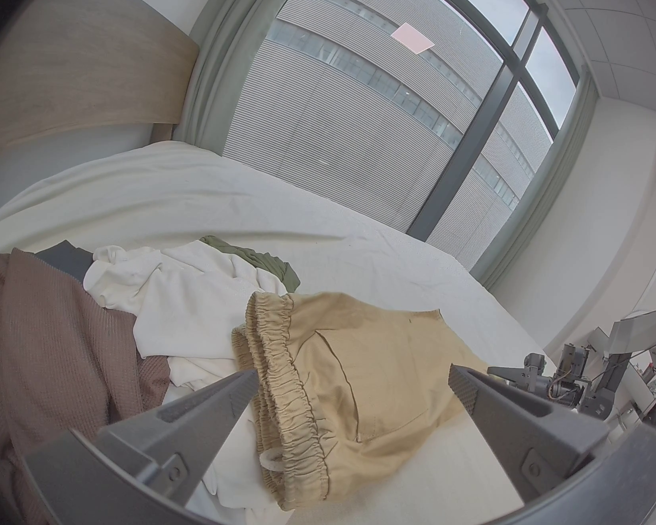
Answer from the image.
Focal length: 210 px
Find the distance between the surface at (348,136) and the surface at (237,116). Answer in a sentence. The segment joining the surface at (348,136) and the surface at (237,116) has a length of 60.3 cm.
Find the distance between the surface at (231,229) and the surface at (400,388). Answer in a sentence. The segment joining the surface at (231,229) and the surface at (400,388) has a length of 38.7 cm.
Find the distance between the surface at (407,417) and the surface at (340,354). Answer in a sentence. The segment joining the surface at (407,417) and the surface at (340,354) has a length of 9.3 cm.
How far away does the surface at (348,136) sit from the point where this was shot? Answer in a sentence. The surface at (348,136) appears at a camera distance of 105.0 cm.
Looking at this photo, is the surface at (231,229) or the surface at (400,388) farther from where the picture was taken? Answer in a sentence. Out of the surface at (231,229) and the surface at (400,388), the one further from the camera is the surface at (231,229).
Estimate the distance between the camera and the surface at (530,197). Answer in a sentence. The depth of the surface at (530,197) is 116.3 cm.
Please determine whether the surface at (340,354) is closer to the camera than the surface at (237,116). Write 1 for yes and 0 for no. 1
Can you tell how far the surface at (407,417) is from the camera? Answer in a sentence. The surface at (407,417) lies at roughly 16.0 cm from the camera.
